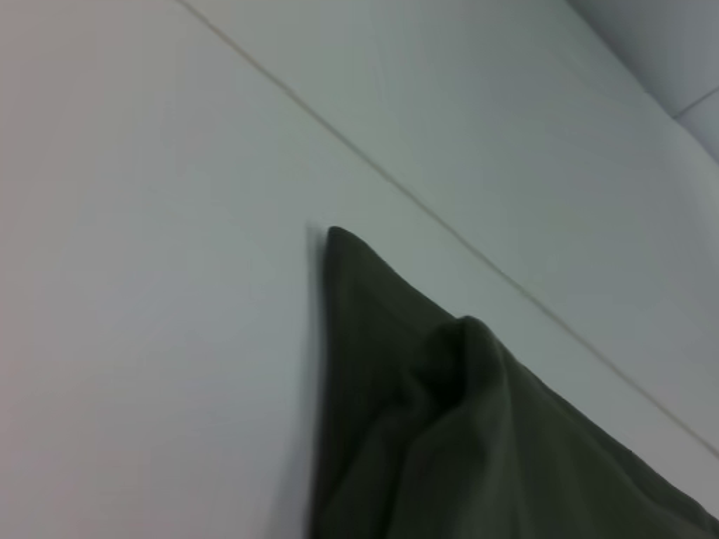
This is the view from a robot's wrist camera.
<question>Estimate how far from the lens the surface at (278, 24) is. Use mm.</question>
<answer>about 370 millimetres</answer>
<question>Estimate how far from the lens the surface at (113, 257) is. Use mm.</question>
<answer>about 225 millimetres</answer>
<question>Estimate how far from the lens the surface at (186, 305) is. Use mm.</question>
<answer>about 236 millimetres</answer>
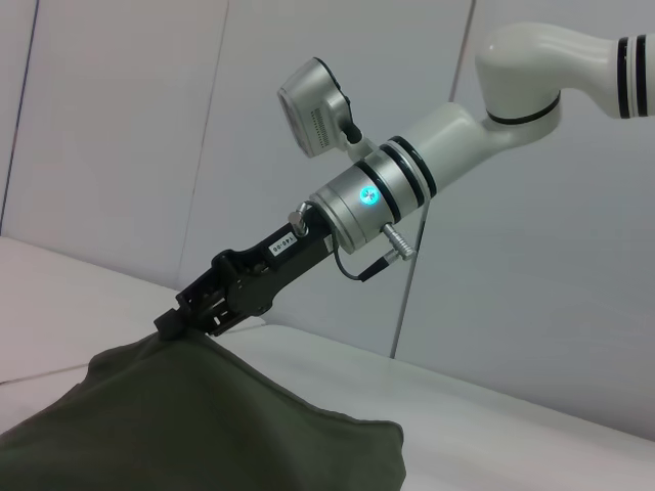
<question>Estimate how far from the lens the surface at (248, 82) is. Use mm.</question>
<answer>about 954 millimetres</answer>
<question>Estimate how far from the lens the surface at (433, 129) is. Use mm.</question>
<answer>about 486 millimetres</answer>
<question>Estimate how far from the lens the surface at (320, 284) is. Use mm.</question>
<answer>about 917 millimetres</answer>
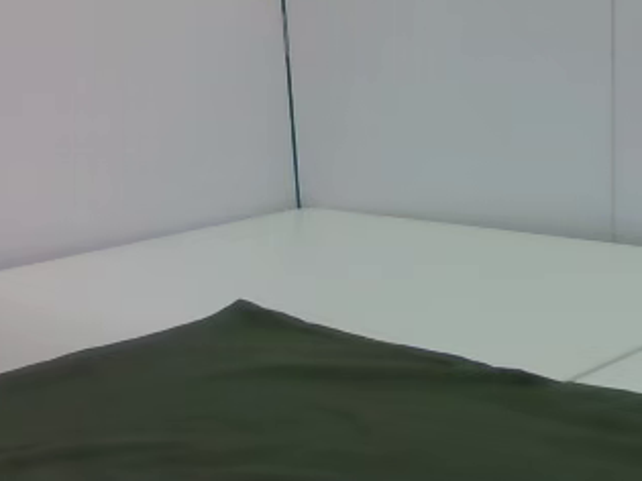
<question>Estimate how far from the lens the surface at (341, 27) is. Use mm.</question>
<answer>about 1239 millimetres</answer>
<question>Estimate how far from the lens the surface at (555, 139) is. Use mm.</question>
<answer>about 1101 millimetres</answer>
<question>Estimate how far from the lens the surface at (202, 74) is. Use mm.</question>
<answer>about 1221 millimetres</answer>
